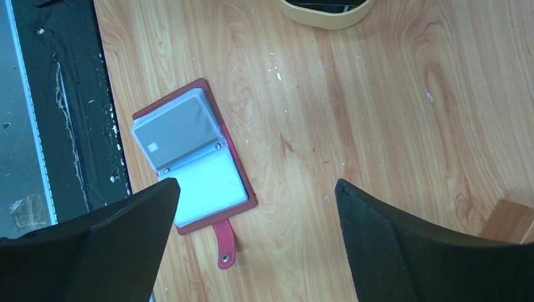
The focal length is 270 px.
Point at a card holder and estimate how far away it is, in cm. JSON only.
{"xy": [189, 152], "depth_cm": 30.6}
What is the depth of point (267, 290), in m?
0.304
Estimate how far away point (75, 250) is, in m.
0.070
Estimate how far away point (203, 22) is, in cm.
31.3
